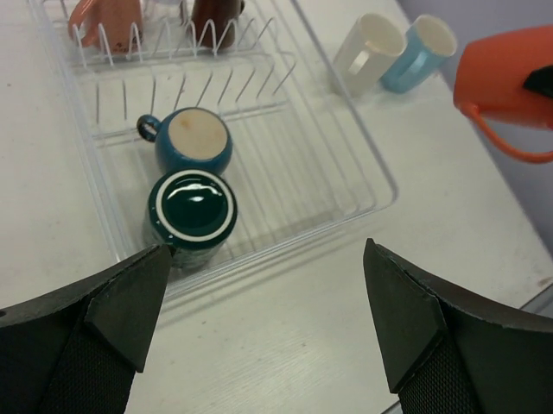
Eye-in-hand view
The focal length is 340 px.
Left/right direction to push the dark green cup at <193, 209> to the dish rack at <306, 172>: right.
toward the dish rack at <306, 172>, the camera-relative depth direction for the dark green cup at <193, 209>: farther
